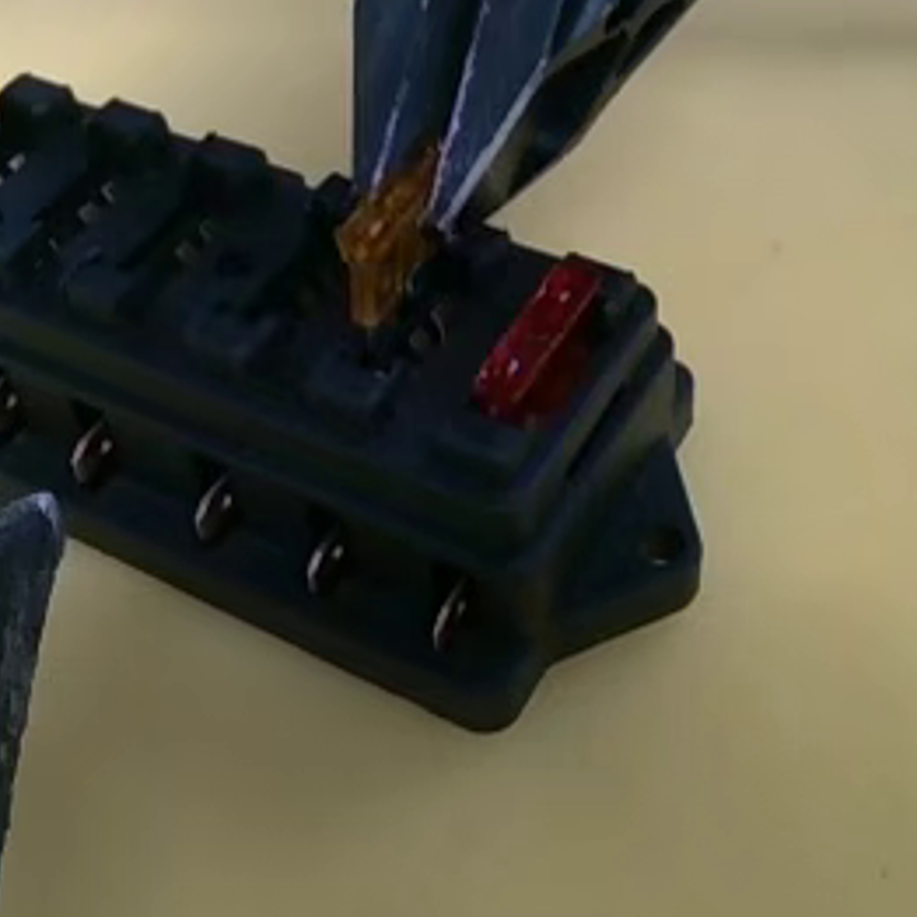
Measured from the camera, the red fuse near (537, 327) is 5.3 inches away.
The vector from the orange fuse near (386, 243) to the fuse box near (274, 390) has a length of 0.8 inches.
